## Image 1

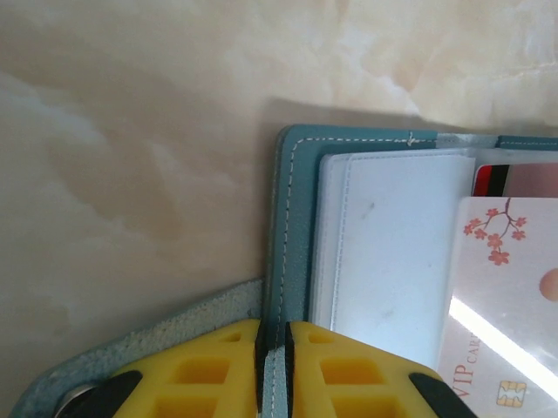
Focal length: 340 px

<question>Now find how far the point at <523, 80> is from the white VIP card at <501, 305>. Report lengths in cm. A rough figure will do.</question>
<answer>9 cm</answer>
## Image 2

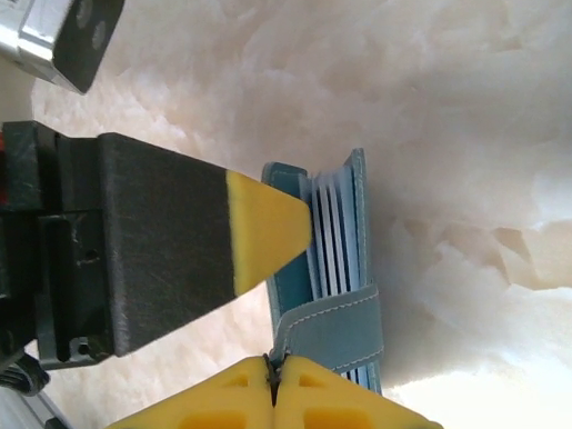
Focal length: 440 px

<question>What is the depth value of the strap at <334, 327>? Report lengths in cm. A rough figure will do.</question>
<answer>12 cm</answer>
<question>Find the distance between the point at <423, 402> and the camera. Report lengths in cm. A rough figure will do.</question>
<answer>19 cm</answer>
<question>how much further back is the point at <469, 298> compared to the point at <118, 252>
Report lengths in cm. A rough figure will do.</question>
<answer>6 cm</answer>
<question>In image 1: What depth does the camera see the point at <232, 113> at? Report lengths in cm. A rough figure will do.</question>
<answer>8 cm</answer>
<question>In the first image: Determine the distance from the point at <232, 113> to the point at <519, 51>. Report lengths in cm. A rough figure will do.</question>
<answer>12 cm</answer>
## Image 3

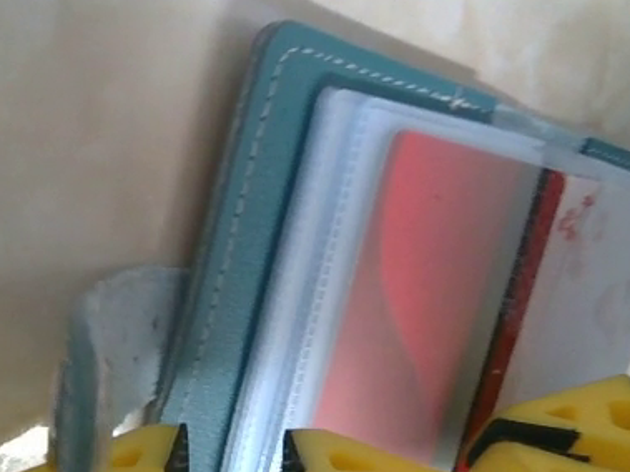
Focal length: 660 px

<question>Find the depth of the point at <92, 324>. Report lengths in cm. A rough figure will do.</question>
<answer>9 cm</answer>
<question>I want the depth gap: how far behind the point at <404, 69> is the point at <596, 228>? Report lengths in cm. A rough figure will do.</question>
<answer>5 cm</answer>
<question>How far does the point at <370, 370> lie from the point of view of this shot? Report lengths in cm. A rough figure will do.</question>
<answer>12 cm</answer>
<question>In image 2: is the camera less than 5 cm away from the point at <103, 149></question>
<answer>no</answer>
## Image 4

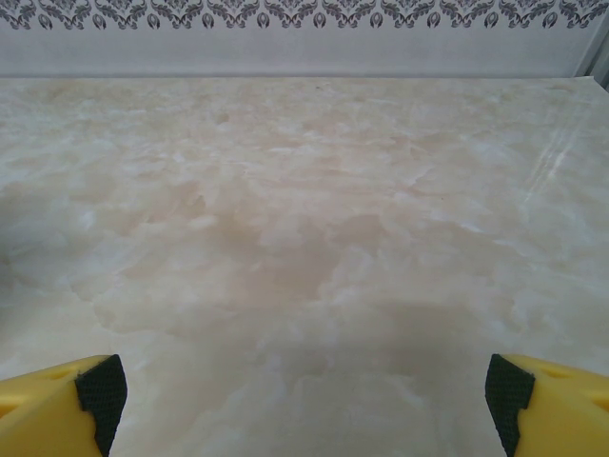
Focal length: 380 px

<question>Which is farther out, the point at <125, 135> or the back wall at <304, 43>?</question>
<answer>the back wall at <304, 43></answer>
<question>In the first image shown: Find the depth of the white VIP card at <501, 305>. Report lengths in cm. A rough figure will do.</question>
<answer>13 cm</answer>
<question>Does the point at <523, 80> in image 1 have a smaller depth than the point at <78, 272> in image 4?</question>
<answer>yes</answer>
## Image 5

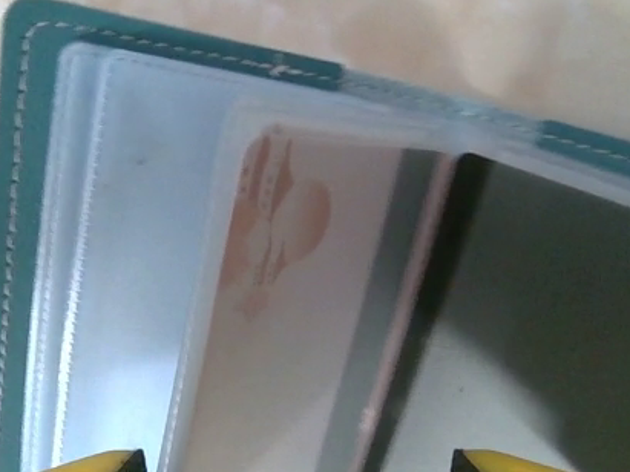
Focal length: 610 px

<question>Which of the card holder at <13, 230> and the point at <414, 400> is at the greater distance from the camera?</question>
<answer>the point at <414, 400></answer>
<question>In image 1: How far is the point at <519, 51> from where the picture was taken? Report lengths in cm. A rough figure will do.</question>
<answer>13 cm</answer>
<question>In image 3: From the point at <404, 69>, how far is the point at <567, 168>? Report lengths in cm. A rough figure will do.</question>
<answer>5 cm</answer>
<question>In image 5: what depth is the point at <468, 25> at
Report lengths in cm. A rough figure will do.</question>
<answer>12 cm</answer>
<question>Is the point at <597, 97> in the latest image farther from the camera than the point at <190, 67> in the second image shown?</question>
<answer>no</answer>
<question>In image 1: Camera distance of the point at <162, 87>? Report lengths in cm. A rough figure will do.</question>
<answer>7 cm</answer>
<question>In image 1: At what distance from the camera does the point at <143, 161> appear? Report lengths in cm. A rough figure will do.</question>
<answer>7 cm</answer>
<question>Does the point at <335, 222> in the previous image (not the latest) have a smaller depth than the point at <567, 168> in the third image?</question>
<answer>no</answer>
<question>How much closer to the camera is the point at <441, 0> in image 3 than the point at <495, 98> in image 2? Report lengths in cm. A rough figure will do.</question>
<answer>4 cm</answer>
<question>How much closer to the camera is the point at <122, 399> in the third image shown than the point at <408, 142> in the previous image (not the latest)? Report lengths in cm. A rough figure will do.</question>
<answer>22 cm</answer>
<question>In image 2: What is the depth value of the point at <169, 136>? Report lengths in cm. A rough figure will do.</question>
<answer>29 cm</answer>
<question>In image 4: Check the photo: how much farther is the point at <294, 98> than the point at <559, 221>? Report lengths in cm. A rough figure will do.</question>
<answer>12 cm</answer>
